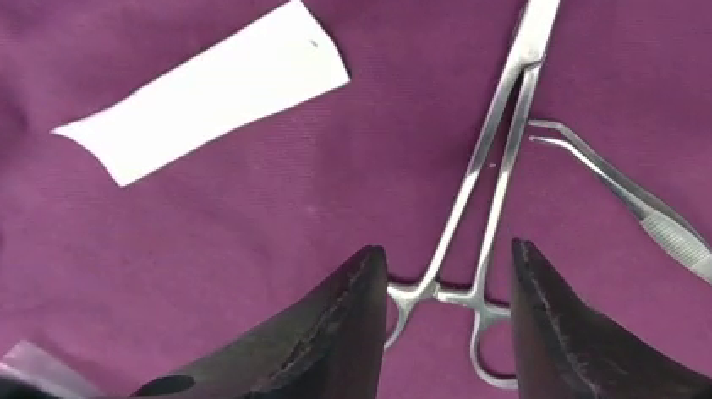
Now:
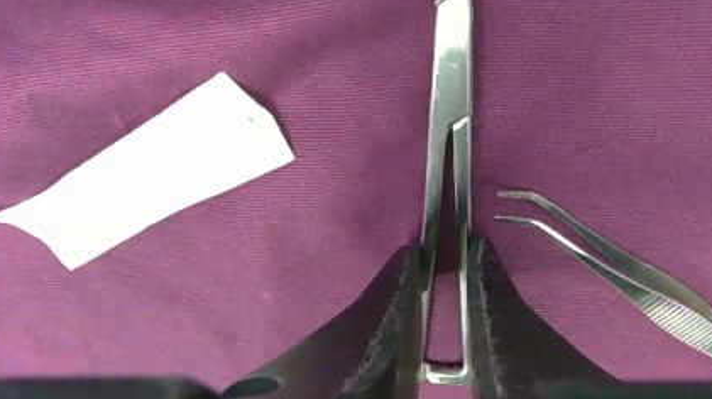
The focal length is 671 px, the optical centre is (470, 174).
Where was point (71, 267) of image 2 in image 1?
[122, 184]
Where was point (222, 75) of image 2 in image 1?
[296, 0]
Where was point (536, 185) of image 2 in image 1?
[561, 112]
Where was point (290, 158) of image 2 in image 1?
[346, 80]
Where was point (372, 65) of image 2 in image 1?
out of view
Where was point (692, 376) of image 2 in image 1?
[678, 293]
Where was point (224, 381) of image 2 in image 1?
[255, 299]
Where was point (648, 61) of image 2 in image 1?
[658, 7]
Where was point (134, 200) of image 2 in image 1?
[195, 117]
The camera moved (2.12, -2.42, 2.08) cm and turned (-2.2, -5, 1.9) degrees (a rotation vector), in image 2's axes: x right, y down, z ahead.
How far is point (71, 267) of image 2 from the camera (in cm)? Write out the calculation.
Same point in image 1: (122, 184)
Lens distortion: small
Corrected for the turn = (122, 184) rotated by (2.2, 5, -1.9) degrees = (193, 168)
Shift in x = 193 − 71 = 122 px
Pixels from centre = 193 − 470 = -277 px
Depth = (focal length × move right − pixels from centre × move ahead) ÷ shift = (671 × 2.12 − (-277) × 2.08) ÷ 122 = (1422.52 − (-576.16)) ÷ 122 = 1998.68 ÷ 122 = 16.4 cm
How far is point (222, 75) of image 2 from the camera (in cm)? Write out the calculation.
Same point in image 1: (296, 0)
Lens distortion: small
Corrected for the turn = (296, 0) rotated by (2.2, 5, -1.9) degrees = (350, -19)
Shift in x = 350 − 222 = 128 px
Pixels from centre = 350 − 470 = -120 px
Depth = (focal length × move right − pixels from centre × move ahead) ÷ shift = (671 × 2.12 − (-120) × 2.08) ÷ 128 = (1422.52 − (-249.6)) ÷ 128 = 1672.12 ÷ 128 = 13.1 cm
